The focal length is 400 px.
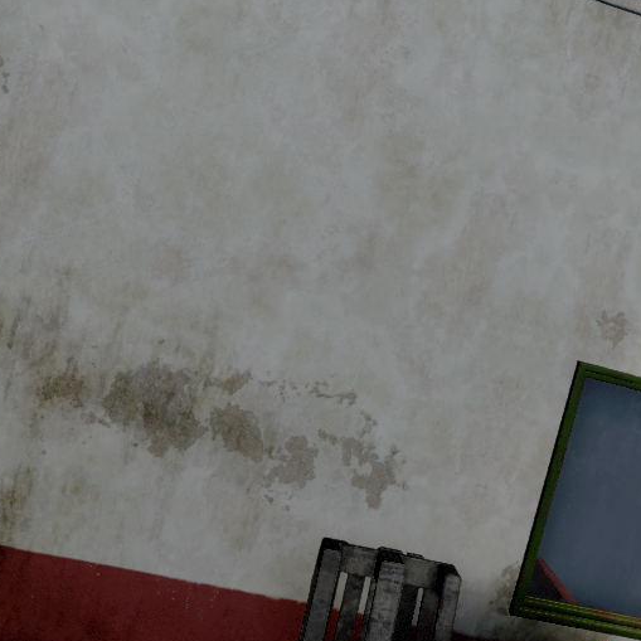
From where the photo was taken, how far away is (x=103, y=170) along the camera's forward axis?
7.14 ft

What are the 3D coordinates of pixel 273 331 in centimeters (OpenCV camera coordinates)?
(-25, 6, 229)

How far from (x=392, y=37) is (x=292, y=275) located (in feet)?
4.73

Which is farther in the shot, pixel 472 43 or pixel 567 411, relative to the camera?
pixel 567 411

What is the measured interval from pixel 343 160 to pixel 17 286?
187 centimetres

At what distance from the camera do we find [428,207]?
2239 millimetres

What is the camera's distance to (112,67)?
2.13 meters

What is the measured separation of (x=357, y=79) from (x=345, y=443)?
2059 mm

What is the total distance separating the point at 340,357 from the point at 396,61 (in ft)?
5.56

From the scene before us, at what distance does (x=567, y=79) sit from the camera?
2.19 meters

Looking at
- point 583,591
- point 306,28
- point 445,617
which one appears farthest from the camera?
point 583,591

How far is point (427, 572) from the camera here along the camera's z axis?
2398 millimetres

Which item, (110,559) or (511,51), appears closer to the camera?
(511,51)

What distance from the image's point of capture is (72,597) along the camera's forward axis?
241 centimetres

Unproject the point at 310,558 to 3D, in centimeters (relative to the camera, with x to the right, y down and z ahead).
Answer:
(-5, 137, 242)

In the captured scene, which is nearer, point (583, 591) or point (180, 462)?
point (180, 462)

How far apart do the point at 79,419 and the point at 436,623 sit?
2247 millimetres

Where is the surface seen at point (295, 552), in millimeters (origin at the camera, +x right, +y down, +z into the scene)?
(-135, 1326, 2419)

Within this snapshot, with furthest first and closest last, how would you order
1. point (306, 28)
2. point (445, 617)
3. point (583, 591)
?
point (583, 591) > point (445, 617) > point (306, 28)

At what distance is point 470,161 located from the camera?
2219 millimetres

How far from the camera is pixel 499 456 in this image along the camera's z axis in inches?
94.4

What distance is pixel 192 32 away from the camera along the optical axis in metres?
2.12

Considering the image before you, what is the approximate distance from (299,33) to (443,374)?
6.82ft
